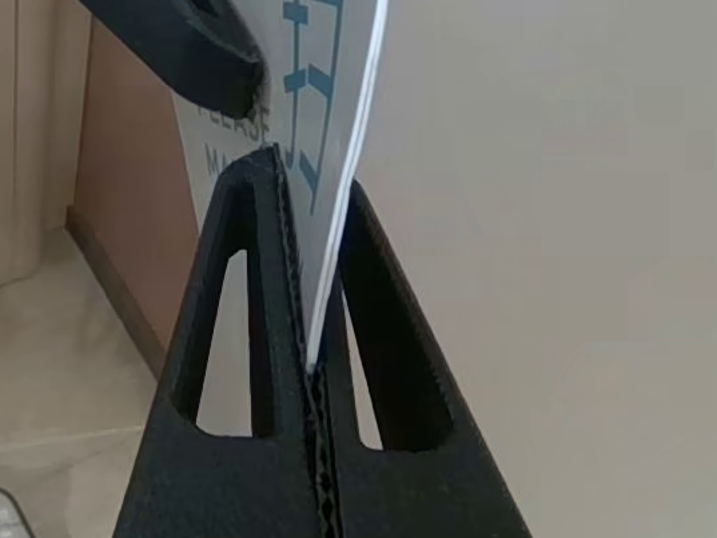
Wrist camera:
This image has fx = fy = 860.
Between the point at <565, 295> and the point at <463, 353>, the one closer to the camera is the point at <565, 295>.
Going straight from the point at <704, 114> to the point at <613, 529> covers 243 mm.
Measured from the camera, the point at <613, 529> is 504 mm away.
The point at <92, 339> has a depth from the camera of 988 mm.
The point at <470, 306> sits 520 mm from the camera.
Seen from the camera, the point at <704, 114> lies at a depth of 371 mm.
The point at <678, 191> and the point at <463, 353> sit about 185 mm from each other.
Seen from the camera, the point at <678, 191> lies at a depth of 394 mm.
